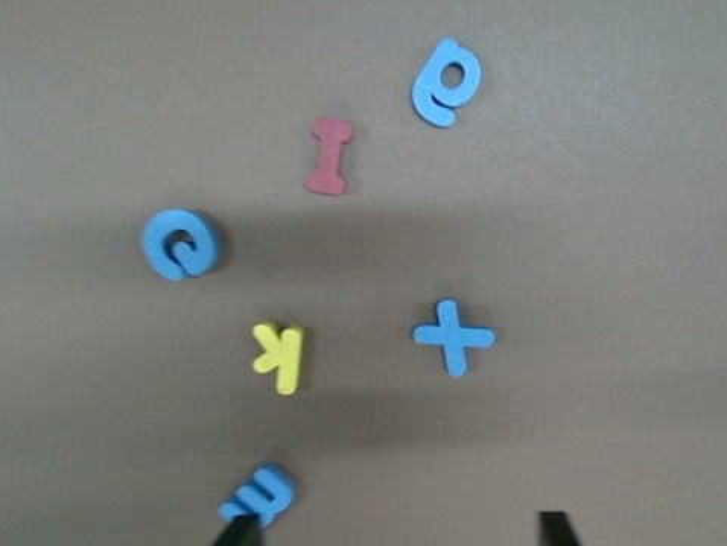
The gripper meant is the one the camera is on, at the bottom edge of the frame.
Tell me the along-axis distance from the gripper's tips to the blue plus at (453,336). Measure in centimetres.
about 12.2 centimetres
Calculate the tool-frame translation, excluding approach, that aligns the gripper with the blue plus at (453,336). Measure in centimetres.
right: 1.9 centimetres, up: 3.7 centimetres
